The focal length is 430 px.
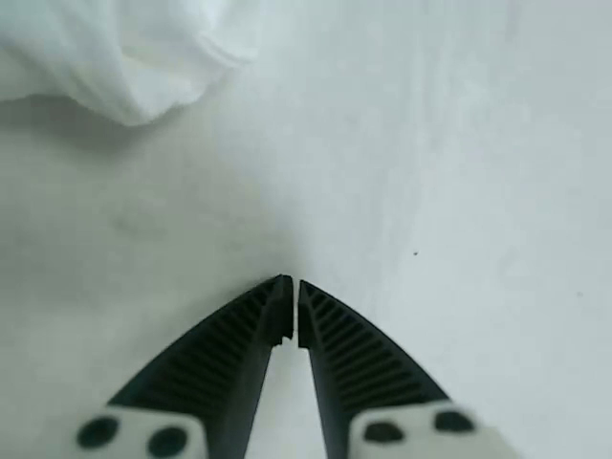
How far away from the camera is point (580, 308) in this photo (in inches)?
5.49

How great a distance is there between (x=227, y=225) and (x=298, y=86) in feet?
0.142

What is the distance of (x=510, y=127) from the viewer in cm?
12.4

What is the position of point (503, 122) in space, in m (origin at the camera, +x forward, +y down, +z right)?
(0.124, -0.031, 0.054)

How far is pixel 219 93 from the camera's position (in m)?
0.115

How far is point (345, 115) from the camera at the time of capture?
0.119 metres

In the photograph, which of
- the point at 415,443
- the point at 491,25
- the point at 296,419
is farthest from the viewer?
the point at 296,419

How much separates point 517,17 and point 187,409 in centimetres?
12.6

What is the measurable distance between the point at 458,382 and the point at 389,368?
61 millimetres

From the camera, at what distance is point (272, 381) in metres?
0.135

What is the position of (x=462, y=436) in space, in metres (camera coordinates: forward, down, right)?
(0.073, 0.035, 0.025)

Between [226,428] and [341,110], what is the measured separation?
0.273 feet

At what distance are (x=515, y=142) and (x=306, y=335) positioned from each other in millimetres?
81

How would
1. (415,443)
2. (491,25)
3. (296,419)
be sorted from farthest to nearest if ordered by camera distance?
(296,419), (491,25), (415,443)

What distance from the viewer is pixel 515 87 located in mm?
122

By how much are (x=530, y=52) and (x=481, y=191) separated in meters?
0.040

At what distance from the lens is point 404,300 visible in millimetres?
133

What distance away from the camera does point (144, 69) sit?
10.9cm

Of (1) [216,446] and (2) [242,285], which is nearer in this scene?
(1) [216,446]

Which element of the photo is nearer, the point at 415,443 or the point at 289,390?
the point at 415,443

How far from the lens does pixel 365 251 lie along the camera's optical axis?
12.8 cm

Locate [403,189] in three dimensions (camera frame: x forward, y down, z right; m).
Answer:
(0.125, -0.012, 0.025)

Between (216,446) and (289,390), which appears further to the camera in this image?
(289,390)
